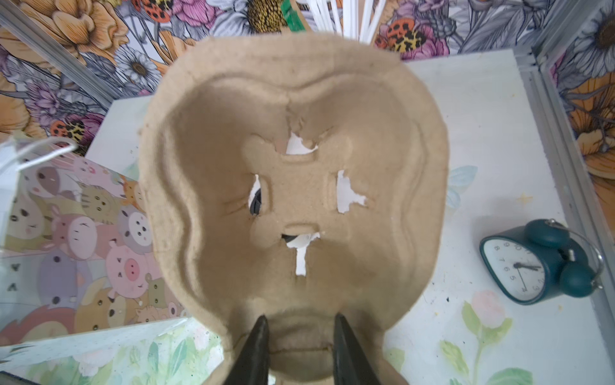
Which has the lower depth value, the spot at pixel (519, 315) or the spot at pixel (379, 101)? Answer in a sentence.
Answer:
Out of the spot at pixel (519, 315) and the spot at pixel (379, 101), closest to the camera is the spot at pixel (379, 101).
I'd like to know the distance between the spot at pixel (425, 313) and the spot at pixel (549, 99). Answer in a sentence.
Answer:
A straight line from the spot at pixel (425, 313) to the spot at pixel (549, 99) would be 0.453 m long.
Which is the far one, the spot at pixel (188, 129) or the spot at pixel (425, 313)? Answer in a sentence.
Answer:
Checking the spot at pixel (188, 129) against the spot at pixel (425, 313), the farther from the camera turns out to be the spot at pixel (425, 313).
